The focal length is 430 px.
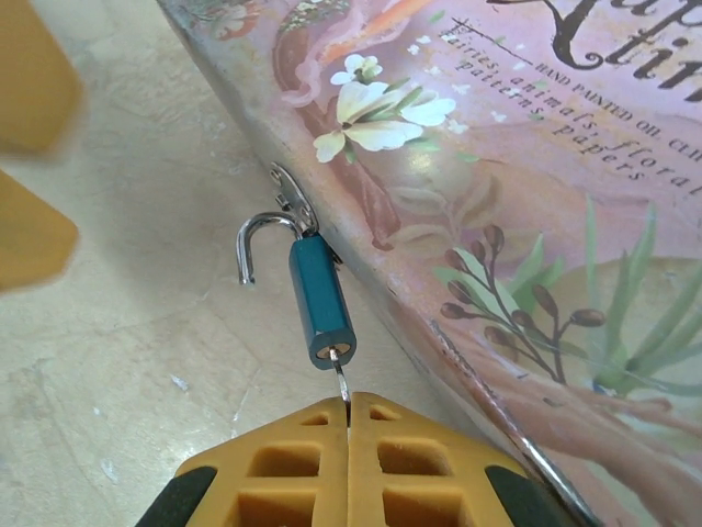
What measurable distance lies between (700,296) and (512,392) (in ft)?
0.104

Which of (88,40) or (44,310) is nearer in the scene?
(44,310)

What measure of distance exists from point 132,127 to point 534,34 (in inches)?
9.51

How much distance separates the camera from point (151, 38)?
0.309m

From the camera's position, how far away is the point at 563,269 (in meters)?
0.073

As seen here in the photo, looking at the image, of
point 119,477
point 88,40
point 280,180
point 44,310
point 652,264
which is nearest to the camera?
point 652,264

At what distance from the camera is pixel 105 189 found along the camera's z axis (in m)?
0.240

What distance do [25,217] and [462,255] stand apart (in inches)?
4.20

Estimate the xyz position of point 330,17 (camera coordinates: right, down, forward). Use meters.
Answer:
(-0.005, -0.068, 0.119)

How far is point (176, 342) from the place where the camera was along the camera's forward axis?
0.182m

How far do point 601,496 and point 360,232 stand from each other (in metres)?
0.057

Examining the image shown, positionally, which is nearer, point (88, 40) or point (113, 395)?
point (113, 395)

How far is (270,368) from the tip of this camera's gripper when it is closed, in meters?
0.079

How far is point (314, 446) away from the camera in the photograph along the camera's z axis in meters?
0.072

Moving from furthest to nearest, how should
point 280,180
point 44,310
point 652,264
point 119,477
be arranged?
point 44,310 > point 119,477 > point 280,180 > point 652,264

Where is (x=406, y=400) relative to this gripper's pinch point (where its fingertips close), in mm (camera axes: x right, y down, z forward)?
(19, 14, 56)

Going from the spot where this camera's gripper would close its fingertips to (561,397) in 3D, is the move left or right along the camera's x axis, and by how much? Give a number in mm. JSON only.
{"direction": "right", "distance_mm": 31}

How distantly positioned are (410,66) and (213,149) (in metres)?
0.160

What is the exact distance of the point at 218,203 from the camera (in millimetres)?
215

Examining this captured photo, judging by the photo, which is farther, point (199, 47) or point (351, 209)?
point (199, 47)

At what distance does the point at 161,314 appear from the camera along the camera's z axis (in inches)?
7.49

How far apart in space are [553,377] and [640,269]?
23mm

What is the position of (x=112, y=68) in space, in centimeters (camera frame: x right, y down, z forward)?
(-16.7, -13.6, 30.2)

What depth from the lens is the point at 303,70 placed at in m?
0.112

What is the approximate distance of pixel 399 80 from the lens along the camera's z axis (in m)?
0.102

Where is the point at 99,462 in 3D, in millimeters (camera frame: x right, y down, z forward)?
(-95, 77, 163)

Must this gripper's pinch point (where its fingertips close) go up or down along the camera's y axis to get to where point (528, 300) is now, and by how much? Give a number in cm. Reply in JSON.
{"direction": "up", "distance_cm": 2.7}
